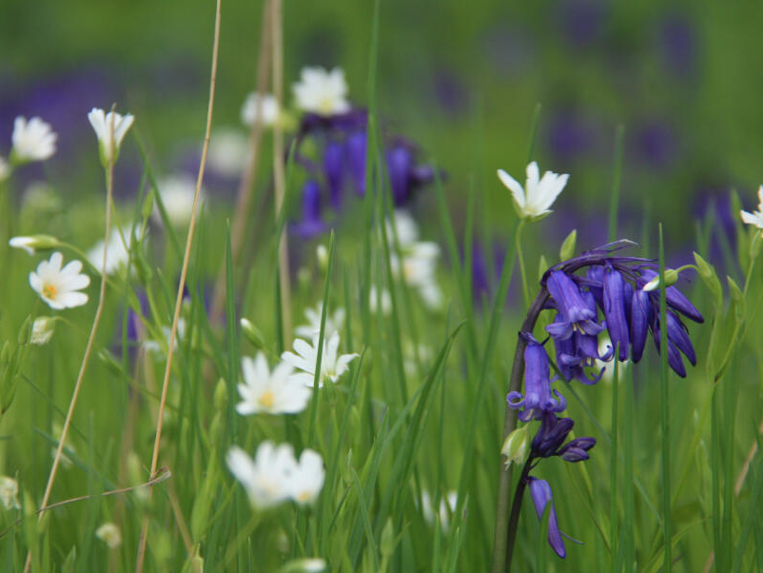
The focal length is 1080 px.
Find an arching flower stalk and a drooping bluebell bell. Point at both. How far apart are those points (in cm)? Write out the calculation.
Arching flower stalk: at (580, 360), depth: about 23.6 cm
Drooping bluebell bell: at (536, 384), depth: about 22.9 cm
Difference in the image plane: about 1.2 cm
Depth difference = 23.6 - 22.9 = 0.7 cm
Total distance = sqrt(difference in the image plane^2 + depth difference^2) = sqrt(1.2^2 + 0.7^2) = 1.4 cm
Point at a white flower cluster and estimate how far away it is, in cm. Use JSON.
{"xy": [277, 475], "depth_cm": 20.1}
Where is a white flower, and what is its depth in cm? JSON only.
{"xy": [535, 191], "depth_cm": 24.8}
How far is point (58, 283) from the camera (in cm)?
27.2
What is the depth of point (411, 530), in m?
0.278
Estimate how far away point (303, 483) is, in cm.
20.2
